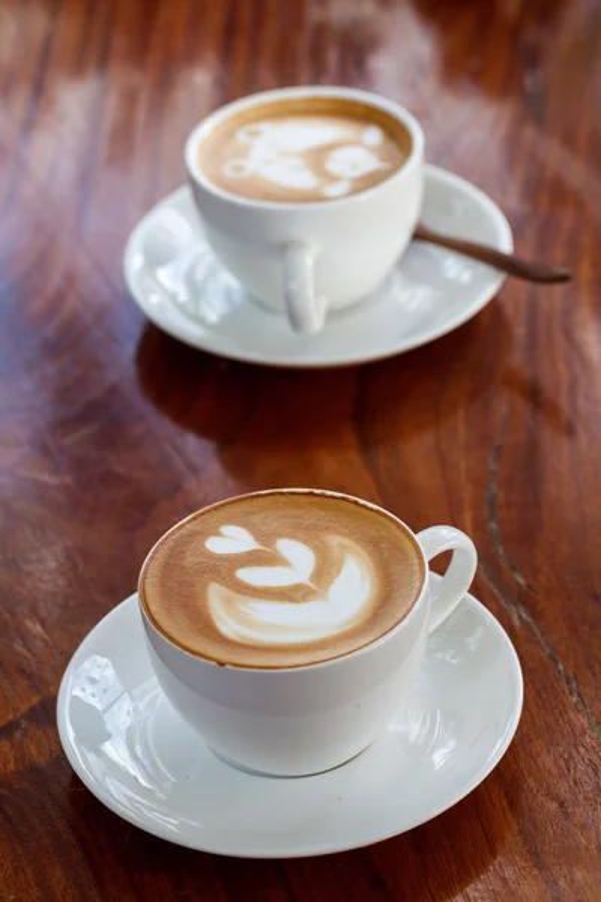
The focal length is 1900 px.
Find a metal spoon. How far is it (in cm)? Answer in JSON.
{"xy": [496, 257], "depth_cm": 85.7}
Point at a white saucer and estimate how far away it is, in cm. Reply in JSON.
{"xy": [287, 808], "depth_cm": 58.0}
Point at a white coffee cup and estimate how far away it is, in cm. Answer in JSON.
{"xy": [317, 690], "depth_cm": 55.8}
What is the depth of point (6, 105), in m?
1.09
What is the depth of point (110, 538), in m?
0.72
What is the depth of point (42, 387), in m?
0.82
